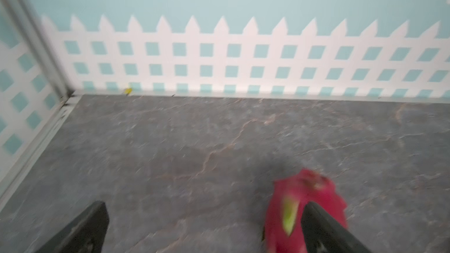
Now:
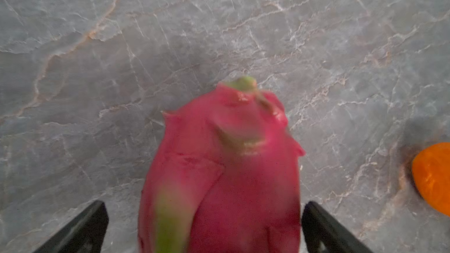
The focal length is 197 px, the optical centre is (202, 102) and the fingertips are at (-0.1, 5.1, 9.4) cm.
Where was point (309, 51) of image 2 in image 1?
[353, 174]
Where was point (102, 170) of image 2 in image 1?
[232, 213]
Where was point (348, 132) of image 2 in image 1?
[394, 233]
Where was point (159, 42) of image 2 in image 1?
[261, 154]
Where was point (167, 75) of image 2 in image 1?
[266, 171]
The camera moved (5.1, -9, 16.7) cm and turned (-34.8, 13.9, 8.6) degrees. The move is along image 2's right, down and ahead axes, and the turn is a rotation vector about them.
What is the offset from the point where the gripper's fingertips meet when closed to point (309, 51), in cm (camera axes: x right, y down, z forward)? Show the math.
Same point in image 1: (353, 174)
Lens distortion: small
Corrected for the turn = (353, 174) rotated by (34.8, -13.9, -8.6) degrees = (287, 32)
Parallax in x = 287 - 309 = -22 px
Pixels from centre = 287 - 202 = 85 px
Depth = (focal length · move right - pixels from centre · move ahead) / parallax = (197 · 5.1 - 85 · 16.7) / (-22) = (1004.7 - 1419.5) / (-22) = -414.8 / (-22) = 18.9 cm
Right of the camera ≈ 10.3 cm
Down from the camera ≈ -4.5 cm
Offset = (right, down, depth) - fingertips = (10.3, -4.5, 18.9) - (-0.1, 5.1, 9.4) = (10.4, -9.6, 9.5) cm
Between the fingers? no
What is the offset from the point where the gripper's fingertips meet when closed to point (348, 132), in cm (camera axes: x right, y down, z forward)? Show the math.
Same point in image 1: (394, 233)
Lens distortion: small, but non-square pixels can throw off triangulation
Depth by eye ≈ 18.3 cm
Right of the camera = (x - centre x) · depth / focal length = (348 - 202) · 18.3 / 197 = 13.6 cm
Down from the camera = (y - centre y) · depth / focal length = (132 - 102) · 18.3 / 197 = 2.8 cm
Offset = (right, down, depth) - fingertips = (13.6, 2.8, 18.3) - (-0.1, 5.1, 9.4) = (13.7, -2.3, 8.9) cm
Between the fingers? no
